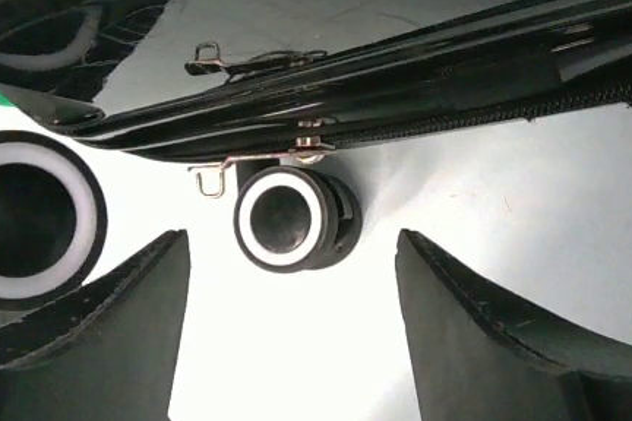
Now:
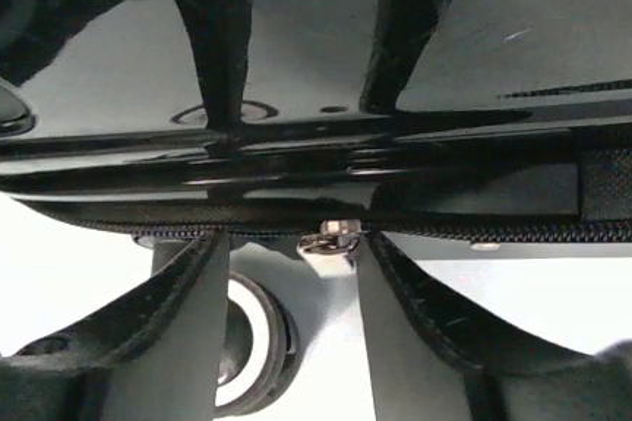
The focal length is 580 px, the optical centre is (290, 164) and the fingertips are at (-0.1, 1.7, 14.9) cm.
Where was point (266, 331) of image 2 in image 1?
[319, 207]
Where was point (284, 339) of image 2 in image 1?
[335, 211]
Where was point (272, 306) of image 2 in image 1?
[321, 187]
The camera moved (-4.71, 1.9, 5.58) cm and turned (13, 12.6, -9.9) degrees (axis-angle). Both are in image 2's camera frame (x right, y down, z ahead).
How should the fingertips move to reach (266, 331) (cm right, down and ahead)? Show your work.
Same point in image 1: (319, 207)
Lens distortion: small
Corrected for the turn = (319, 207) rotated by (-13, -12.6, 9.9) degrees = (169, 339)
Disparity in x = 169 - 266 = -97 px
Pixels from centre = 169 - 290 = -121 px
Depth = (focal length × move right - pixels from centre × move ahead) / disparity = (580 × (-4.71) - (-121) × 5.58) / (-97) = (-2731.8 - (-675.18)) / (-97) = -2056.62 / (-97) = 21.2 cm
Right of the camera = (x - centre x) × depth / focal length = (266 - 290) × 21.2 / 580 = -0.9 cm
Down from the camera = (y - centre y) × depth / focal length = (331 - 164) × 21.2 / 580 = 6.1 cm
Offset = (right, down, depth) - fingertips = (-0.9, 6.1, 21.2) - (-0.1, 1.7, 14.9) = (-0.8, 4.4, 6.3) cm
Between the fingers? no
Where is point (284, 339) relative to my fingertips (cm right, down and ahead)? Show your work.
Same point in image 1: (335, 211)
Lens distortion: small
Corrected for the turn = (335, 211) rotated by (-13, -12.6, 9.9) degrees = (185, 345)
Disparity in x = 185 - 284 = -99 px
Pixels from centre = 185 - 290 = -105 px
Depth = (focal length × move right - pixels from centre × move ahead) / disparity = (580 × (-4.71) - (-105) × 5.58) / (-99) = (-2731.8 - (-585.9)) / (-99) = -2145.9 / (-99) = 21.7 cm
Right of the camera = (x - centre x) × depth / focal length = (284 - 290) × 21.7 / 580 = -0.2 cm
Down from the camera = (y - centre y) × depth / focal length = (339 - 164) × 21.7 / 580 = 6.5 cm
Offset = (right, down, depth) - fingertips = (-0.2, 6.5, 21.7) - (-0.1, 1.7, 14.9) = (-0.1, 4.8, 6.8) cm
Between the fingers? no
